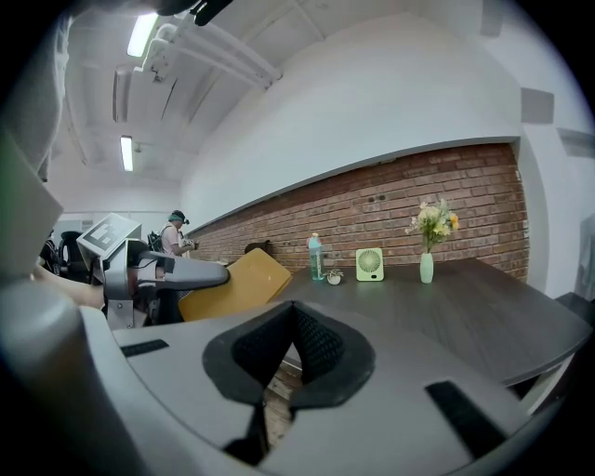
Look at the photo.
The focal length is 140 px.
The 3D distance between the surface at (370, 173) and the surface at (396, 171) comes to 17.1 cm.
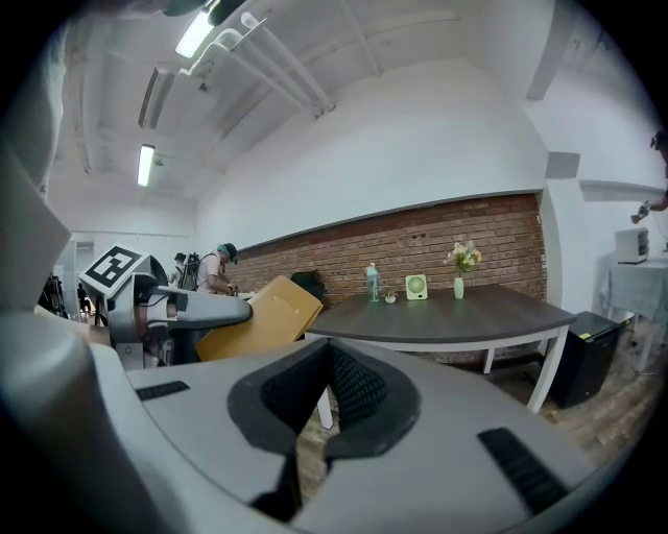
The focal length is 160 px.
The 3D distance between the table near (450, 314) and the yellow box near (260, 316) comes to 78.8 cm.
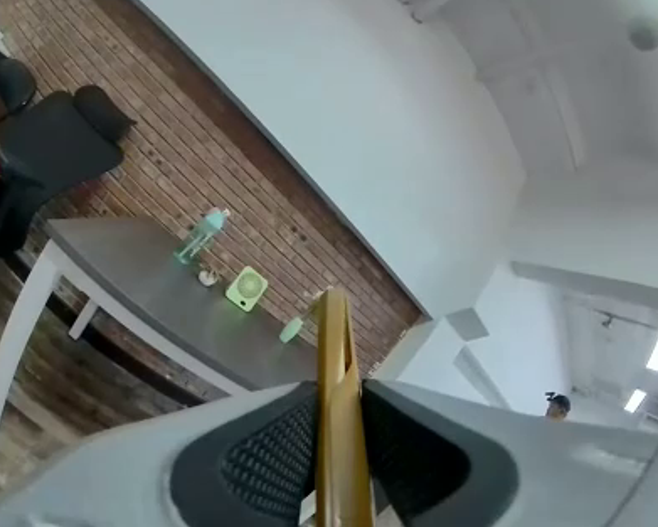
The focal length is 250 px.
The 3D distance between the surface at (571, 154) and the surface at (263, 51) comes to 243.1 cm.
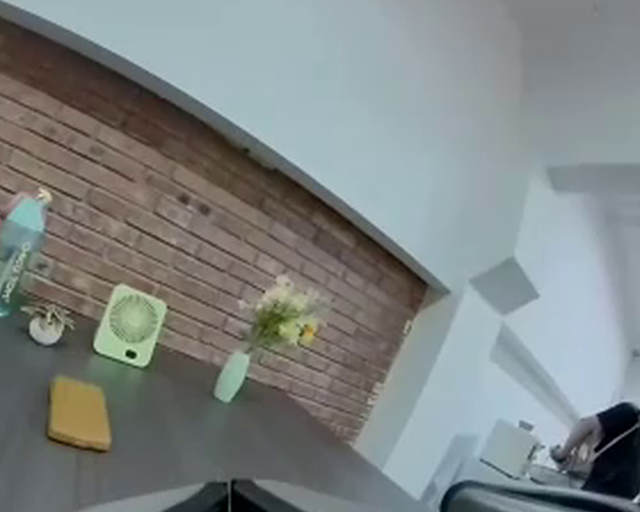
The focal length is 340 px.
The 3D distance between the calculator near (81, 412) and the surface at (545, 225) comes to 189.5 cm.
